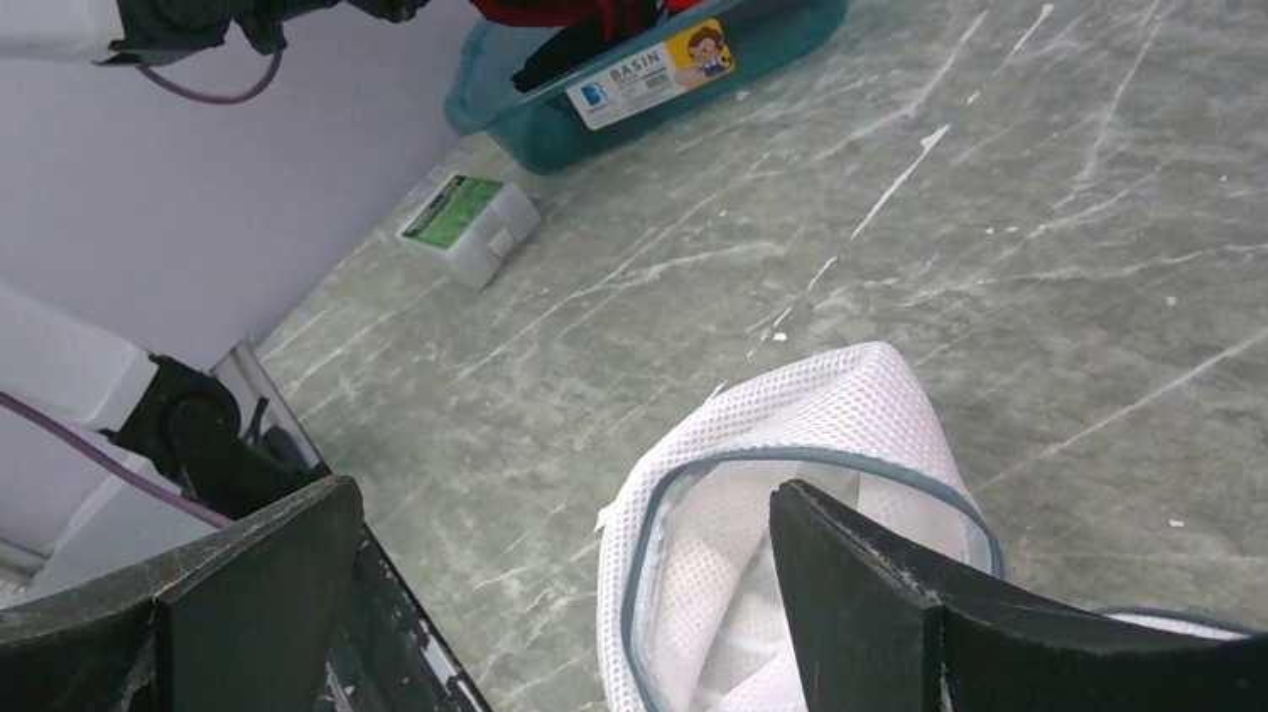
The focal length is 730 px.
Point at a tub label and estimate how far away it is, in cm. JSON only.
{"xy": [677, 66], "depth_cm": 55.3}
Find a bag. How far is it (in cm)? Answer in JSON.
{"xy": [826, 422], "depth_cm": 27.7}
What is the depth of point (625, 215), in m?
0.56
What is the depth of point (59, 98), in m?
0.60
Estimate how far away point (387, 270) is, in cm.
70.6
